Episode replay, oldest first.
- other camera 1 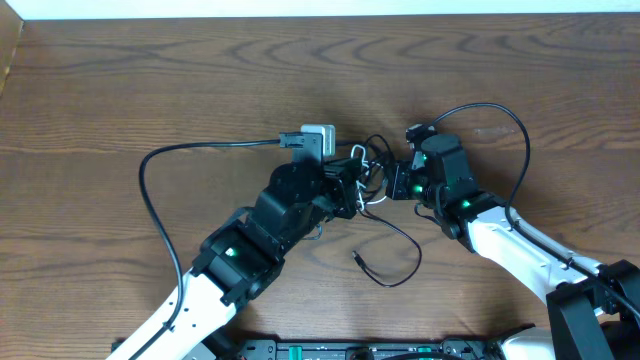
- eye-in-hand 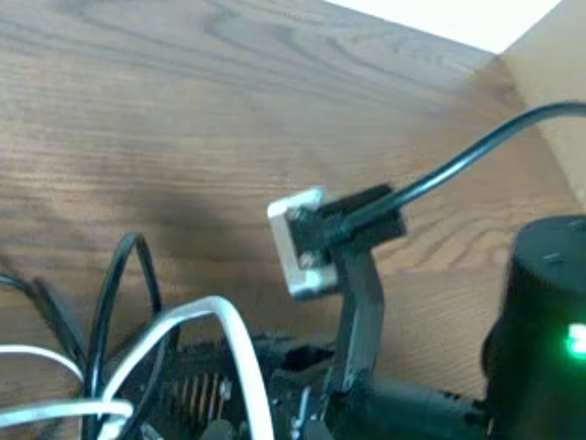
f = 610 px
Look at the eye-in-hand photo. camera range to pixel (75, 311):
355mm.
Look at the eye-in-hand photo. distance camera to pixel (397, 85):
725mm.
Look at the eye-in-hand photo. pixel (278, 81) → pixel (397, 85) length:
194mm.
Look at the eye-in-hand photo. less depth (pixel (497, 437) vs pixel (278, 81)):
Pixel (497, 437).
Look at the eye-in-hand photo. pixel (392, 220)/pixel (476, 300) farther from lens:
Pixel (476, 300).
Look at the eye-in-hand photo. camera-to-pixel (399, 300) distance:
534mm.
